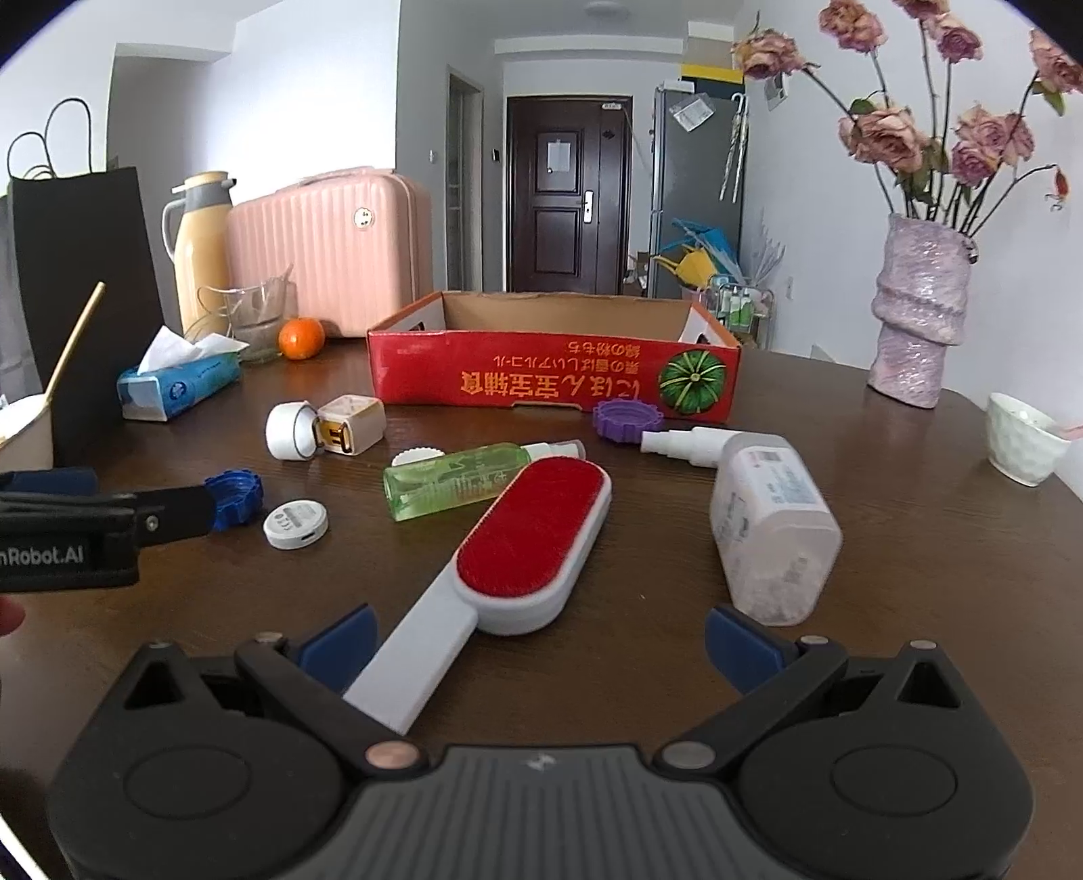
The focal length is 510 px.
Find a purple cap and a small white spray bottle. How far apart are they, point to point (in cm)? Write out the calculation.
Purple cap: at (622, 419), depth ≈ 37.5 cm
Small white spray bottle: at (690, 443), depth ≈ 34.6 cm
Difference in the image plane ≈ 4.9 cm
Depth difference = 37.5 - 34.6 = 2.9 cm
Total distance = √(difference in the image plane² + depth difference²) = √(4.9² + 2.9²) = 5.7 cm
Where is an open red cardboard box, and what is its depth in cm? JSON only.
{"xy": [552, 376], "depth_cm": 41.8}
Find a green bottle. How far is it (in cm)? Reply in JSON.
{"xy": [460, 478], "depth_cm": 29.4}
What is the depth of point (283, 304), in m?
0.61
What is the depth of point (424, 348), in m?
0.41
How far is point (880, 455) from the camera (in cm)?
38.6
